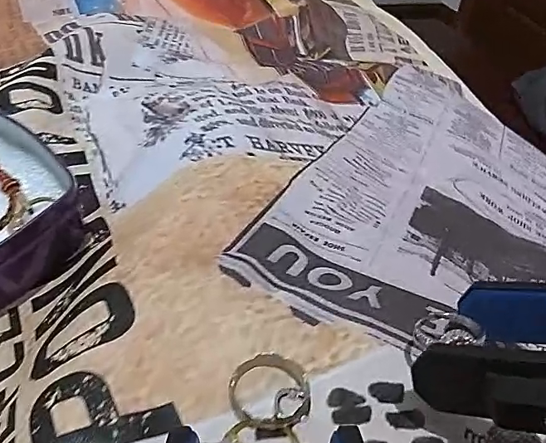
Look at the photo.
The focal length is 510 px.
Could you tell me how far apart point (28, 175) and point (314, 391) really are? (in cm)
14.3cm
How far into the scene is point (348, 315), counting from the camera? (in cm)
16.2cm
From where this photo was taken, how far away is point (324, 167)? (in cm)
24.5cm
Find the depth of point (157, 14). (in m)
0.518m
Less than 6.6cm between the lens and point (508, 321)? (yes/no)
no
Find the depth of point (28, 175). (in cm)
19.4cm
